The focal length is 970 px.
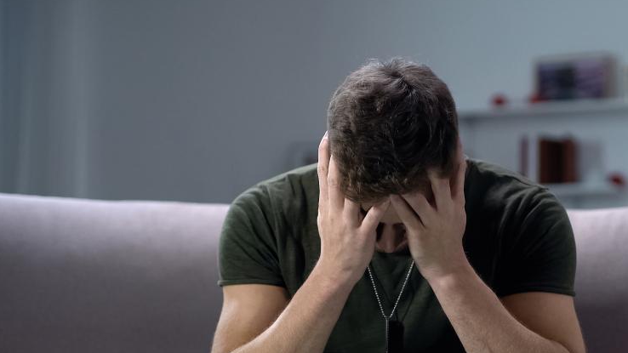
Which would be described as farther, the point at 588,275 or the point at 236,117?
the point at 236,117

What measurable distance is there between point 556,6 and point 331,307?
3742mm

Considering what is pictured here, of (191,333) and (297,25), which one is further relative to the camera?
(297,25)

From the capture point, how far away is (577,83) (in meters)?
4.60

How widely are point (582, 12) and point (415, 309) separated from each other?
3571 millimetres

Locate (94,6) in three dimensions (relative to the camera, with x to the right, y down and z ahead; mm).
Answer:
(-1242, -966, 5643)

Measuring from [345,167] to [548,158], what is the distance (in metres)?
3.40

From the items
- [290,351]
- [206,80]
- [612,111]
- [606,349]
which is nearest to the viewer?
[290,351]

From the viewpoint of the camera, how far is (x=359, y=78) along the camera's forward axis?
1333 millimetres

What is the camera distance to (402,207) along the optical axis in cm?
133

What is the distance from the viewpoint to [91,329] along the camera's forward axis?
181cm

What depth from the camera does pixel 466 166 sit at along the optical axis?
4.93 feet

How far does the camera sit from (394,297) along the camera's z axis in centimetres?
150

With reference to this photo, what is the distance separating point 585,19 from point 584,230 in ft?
10.5

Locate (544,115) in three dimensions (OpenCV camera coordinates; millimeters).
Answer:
(1142, -305, 4741)

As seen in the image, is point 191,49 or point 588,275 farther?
point 191,49

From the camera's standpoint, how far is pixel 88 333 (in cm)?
181

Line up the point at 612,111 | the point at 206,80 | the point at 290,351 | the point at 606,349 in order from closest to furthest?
the point at 290,351, the point at 606,349, the point at 612,111, the point at 206,80

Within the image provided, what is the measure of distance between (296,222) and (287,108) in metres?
3.78

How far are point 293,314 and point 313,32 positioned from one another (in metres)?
4.02

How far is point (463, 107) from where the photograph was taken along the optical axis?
193 inches

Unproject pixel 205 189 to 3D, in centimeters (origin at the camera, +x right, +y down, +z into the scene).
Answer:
(-59, 7, 537)

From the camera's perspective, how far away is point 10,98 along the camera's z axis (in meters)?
4.87
